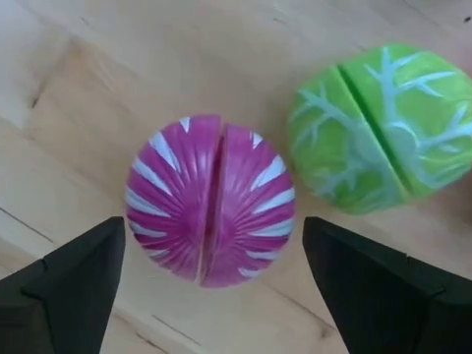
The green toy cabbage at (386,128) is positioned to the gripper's right.
